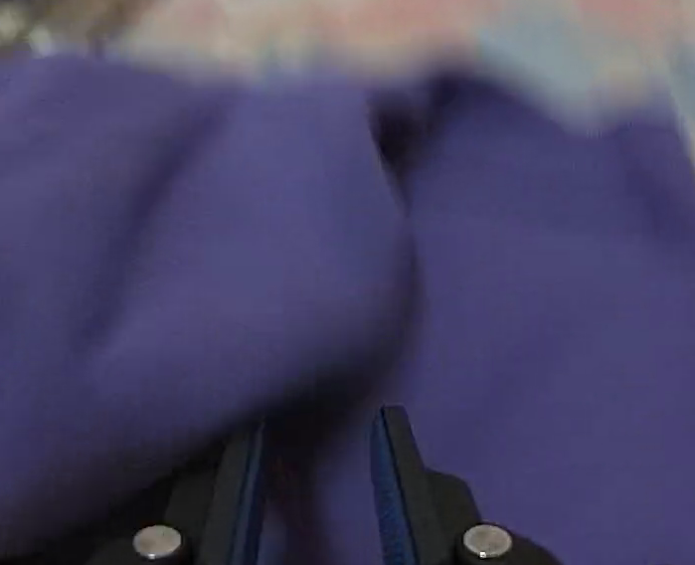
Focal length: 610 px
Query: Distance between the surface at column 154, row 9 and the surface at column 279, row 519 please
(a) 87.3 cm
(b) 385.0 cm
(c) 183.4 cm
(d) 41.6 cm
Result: (d)
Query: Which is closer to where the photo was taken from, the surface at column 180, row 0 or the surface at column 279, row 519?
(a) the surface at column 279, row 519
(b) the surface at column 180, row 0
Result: (a)
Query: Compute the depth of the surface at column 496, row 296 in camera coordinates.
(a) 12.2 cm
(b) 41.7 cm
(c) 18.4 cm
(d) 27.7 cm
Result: (c)
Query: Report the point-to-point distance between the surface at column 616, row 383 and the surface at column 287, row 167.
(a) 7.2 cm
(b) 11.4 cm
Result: (b)
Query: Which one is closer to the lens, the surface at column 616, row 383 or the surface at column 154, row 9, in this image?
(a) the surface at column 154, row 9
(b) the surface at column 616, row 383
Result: (b)
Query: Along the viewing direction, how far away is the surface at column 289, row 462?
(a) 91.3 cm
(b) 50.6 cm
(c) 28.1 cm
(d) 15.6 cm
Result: (d)
